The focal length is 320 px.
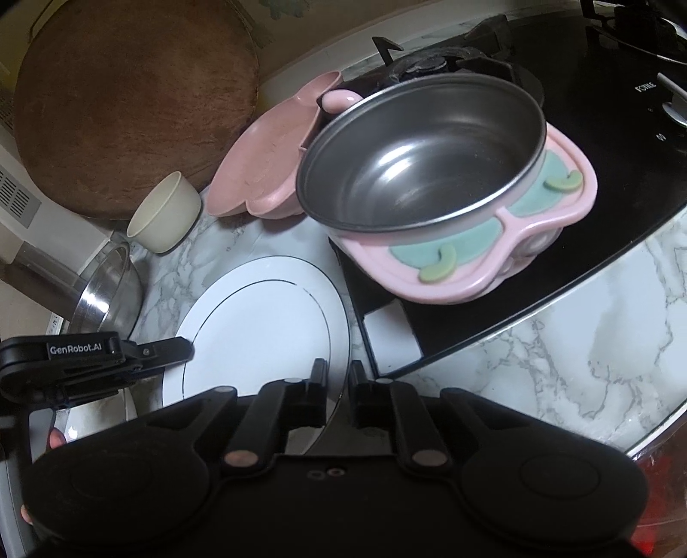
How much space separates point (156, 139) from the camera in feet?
1.17

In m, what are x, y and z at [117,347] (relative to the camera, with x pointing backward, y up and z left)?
(-0.151, -0.032, 0.128)

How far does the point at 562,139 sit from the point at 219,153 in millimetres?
437

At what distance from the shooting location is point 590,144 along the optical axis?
164 millimetres

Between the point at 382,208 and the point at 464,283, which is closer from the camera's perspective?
the point at 464,283

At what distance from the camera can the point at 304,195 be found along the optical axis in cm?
14.6

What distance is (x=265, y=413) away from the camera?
0.08 metres

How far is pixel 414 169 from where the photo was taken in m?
0.18

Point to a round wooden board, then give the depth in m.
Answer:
(129, 99), 0.296 m

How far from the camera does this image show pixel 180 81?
0.31 m

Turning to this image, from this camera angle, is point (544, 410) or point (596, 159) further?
point (596, 159)

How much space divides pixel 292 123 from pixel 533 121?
33.2 centimetres

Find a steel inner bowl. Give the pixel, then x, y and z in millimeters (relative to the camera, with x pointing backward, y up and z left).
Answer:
[430,180], at (-175, 65, -54)

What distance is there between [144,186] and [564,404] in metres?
0.54

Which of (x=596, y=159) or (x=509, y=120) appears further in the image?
(x=596, y=159)

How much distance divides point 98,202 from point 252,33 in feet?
1.20

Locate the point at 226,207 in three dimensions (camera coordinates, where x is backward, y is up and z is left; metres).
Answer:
(-0.331, 0.094, 0.124)

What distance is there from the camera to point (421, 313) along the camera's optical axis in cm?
17.1

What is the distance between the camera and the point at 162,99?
31.9cm
